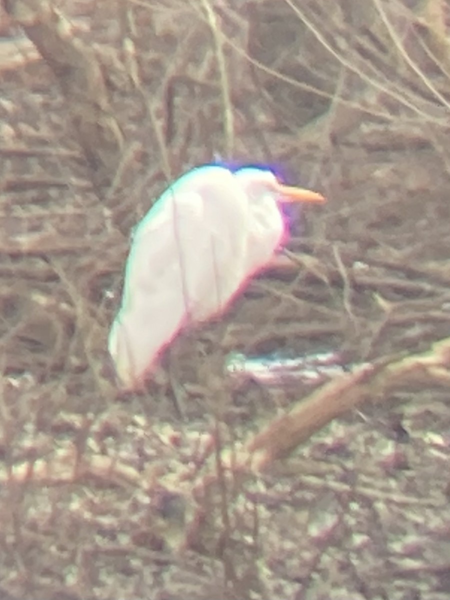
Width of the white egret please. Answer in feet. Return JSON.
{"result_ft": 0.9}

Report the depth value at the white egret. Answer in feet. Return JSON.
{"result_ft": 10.5}

